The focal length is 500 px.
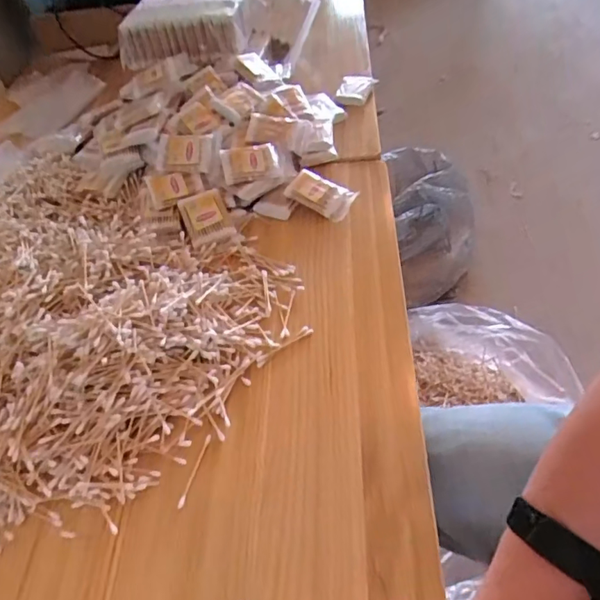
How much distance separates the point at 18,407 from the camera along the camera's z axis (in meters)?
0.486

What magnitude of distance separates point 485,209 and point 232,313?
3.361 ft

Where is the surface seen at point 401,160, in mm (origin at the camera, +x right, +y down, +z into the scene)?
(263, -360, 1286)

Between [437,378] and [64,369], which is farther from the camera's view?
[437,378]

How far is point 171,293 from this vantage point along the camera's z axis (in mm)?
555

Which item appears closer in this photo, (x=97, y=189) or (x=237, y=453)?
(x=237, y=453)

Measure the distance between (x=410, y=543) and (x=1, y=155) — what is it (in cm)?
85.2

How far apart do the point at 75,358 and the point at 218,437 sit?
0.563ft

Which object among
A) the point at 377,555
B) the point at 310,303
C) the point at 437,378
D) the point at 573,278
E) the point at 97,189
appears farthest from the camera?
the point at 573,278

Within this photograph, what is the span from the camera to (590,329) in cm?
116.9

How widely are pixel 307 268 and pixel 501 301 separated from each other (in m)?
0.768

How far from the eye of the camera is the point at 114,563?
42.6 centimetres

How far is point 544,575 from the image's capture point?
0.316 metres

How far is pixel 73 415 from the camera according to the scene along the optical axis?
49.4 cm

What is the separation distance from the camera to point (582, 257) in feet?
4.197

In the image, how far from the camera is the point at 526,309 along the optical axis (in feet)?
4.026

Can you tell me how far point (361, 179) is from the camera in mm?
800

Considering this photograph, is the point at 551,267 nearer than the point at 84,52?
No

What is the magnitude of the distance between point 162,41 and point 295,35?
0.818ft

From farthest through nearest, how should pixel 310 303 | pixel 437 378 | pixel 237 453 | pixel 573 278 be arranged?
pixel 573 278, pixel 437 378, pixel 310 303, pixel 237 453

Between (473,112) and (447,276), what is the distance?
1014mm

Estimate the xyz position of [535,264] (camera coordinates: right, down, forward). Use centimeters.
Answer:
(60.9, -9.1, 128.9)

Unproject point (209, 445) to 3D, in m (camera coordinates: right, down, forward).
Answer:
(-0.091, 0.147, 0.502)
